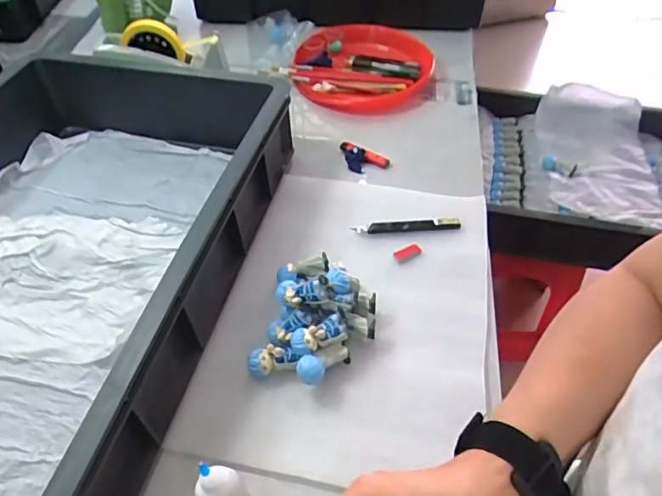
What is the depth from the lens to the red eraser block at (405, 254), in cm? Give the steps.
Edge pixels: (394, 259), (420, 247)
True span across the view ≈ 3.5 cm
Span in pixels = sqrt((420 - 394)^2 + (259 - 247)^2) = 29 px
Focal length ≈ 510 px
Distance = focal length * true span / span in pixels = 510 * 3.5 / 29 = 61.6 cm
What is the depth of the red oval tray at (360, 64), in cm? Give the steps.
Edge pixels: (285, 72), (434, 72)
True span across the view ≈ 26.9 cm
Span in pixels = 434 - 285 = 149 px
Distance = focal length * true span / span in pixels = 510 * 26.9 / 149 = 92.1 cm
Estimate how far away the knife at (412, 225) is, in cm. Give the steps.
Edge pixels: (351, 229), (460, 223)
True span across the view ≈ 14.4 cm
Span in pixels = sqrt((460 - 351)^2 + (229 - 223)^2) = 109 px
Distance = focal length * true span / span in pixels = 510 * 14.4 / 109 = 67.4 cm
